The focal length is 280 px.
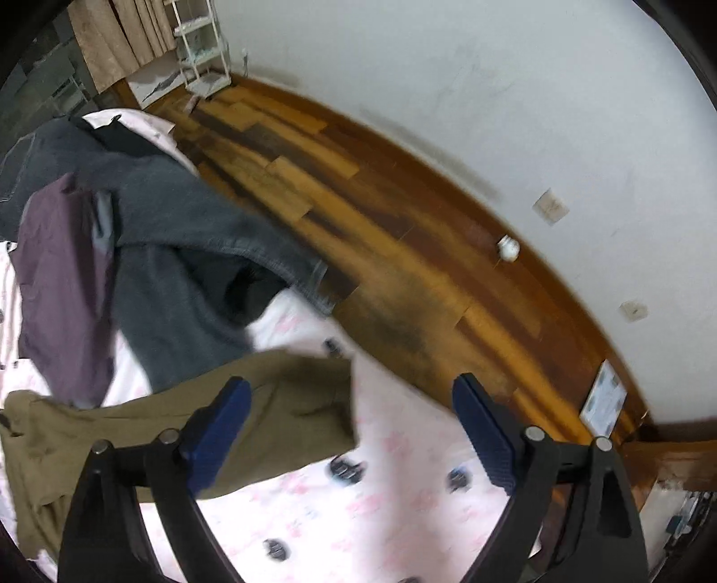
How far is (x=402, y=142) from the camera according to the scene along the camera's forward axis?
827 mm

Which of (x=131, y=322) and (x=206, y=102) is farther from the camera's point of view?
(x=206, y=102)

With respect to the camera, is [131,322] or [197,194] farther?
[197,194]

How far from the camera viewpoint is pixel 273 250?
0.28 metres

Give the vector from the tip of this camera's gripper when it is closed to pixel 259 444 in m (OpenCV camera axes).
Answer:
(-0.079, 0.084, 0.069)

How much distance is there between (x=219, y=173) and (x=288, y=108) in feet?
1.54

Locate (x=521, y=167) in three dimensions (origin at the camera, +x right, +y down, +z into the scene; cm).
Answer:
(45.3, -35.2, 57.0)

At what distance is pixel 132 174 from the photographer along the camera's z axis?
0.919 ft

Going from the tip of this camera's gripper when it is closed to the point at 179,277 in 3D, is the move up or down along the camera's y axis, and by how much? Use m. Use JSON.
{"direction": "up", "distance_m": 0.058}

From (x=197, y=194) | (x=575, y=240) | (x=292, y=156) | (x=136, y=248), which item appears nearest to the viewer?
(x=136, y=248)

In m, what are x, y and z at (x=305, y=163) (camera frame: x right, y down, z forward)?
(-0.172, -0.507, 0.926)

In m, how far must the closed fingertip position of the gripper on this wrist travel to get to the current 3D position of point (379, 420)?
0.14

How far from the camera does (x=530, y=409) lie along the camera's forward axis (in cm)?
70.2

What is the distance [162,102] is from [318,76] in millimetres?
1207

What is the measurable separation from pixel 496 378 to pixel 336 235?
0.66m

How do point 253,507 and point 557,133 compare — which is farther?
point 557,133

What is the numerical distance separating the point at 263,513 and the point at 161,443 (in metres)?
0.21

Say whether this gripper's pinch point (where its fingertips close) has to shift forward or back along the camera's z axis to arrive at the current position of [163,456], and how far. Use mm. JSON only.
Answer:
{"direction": "back", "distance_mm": 74}

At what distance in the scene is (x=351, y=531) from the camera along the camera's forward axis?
0.19 m

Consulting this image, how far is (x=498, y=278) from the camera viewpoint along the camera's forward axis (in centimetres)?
81.1

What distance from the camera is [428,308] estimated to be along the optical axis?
0.79 meters

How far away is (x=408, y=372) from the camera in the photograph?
735 mm

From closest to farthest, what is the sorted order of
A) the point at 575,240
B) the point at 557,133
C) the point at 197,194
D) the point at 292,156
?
the point at 197,194 < the point at 557,133 < the point at 575,240 < the point at 292,156

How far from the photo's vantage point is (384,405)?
0.821ft

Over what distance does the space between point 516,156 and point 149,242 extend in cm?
79.6

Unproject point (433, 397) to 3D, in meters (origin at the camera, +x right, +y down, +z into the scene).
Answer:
(0.230, 0.276, 0.721)

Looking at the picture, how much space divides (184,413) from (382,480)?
191mm
